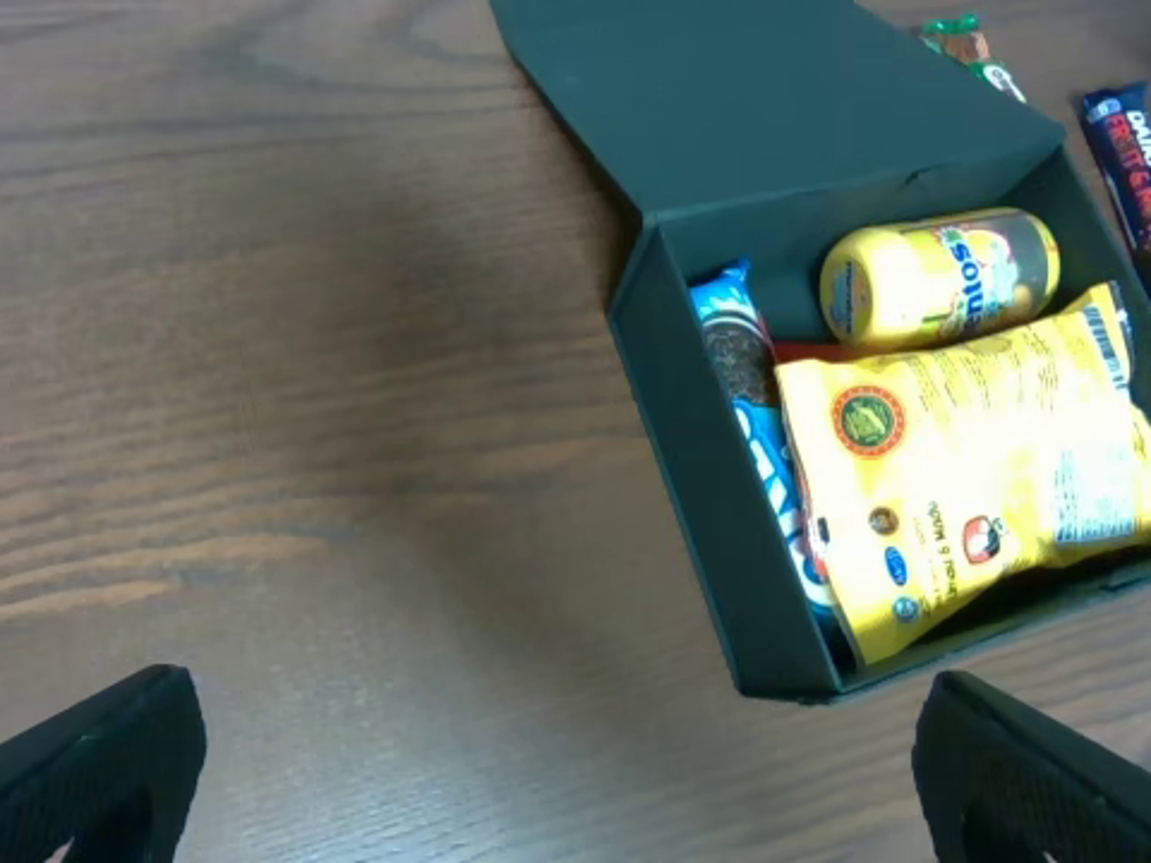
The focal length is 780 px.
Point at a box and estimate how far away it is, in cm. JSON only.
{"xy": [778, 123], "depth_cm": 34.4}
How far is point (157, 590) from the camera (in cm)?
30.7
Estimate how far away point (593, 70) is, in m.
0.38
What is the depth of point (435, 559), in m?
0.33
